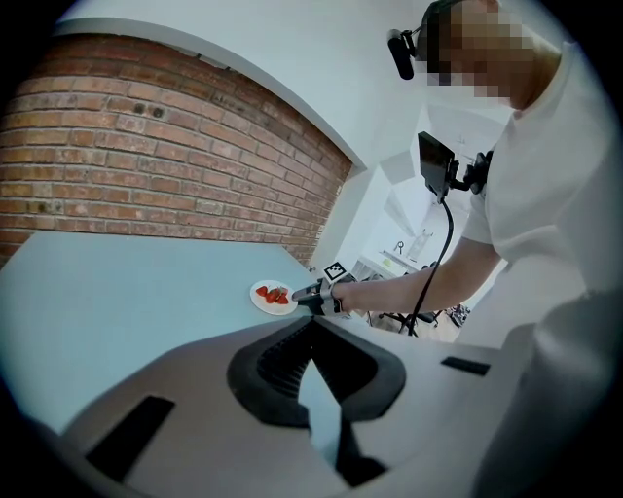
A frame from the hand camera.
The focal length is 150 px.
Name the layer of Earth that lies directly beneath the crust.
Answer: The mantle lies directly beneath Earth's crust.
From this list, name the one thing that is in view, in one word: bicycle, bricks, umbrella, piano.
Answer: Bricks
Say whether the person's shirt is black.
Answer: No, the person's shirt is white.
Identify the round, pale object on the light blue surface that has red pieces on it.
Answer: It is a plate.
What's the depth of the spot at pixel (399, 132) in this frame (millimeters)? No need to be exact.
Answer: 715
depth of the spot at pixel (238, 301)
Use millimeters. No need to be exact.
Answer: 378
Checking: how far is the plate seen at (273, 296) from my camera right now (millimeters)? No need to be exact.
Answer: 417
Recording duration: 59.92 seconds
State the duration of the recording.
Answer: The recording lasts 59.92 seconds.
